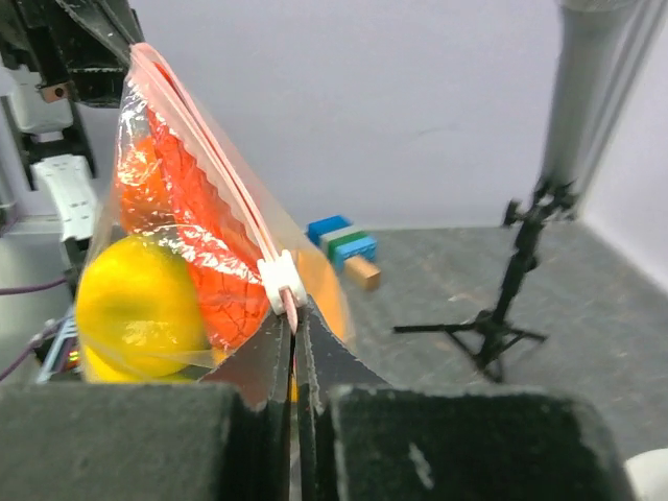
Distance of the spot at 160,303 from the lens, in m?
Around 0.193 metres
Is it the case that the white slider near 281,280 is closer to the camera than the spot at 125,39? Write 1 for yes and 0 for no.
1
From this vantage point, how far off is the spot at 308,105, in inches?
Around 28.1 inches
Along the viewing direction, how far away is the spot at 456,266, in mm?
Around 702 millimetres
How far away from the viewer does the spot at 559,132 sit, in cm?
Around 37.0 centimetres
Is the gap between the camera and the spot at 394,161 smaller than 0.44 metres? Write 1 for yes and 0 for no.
0
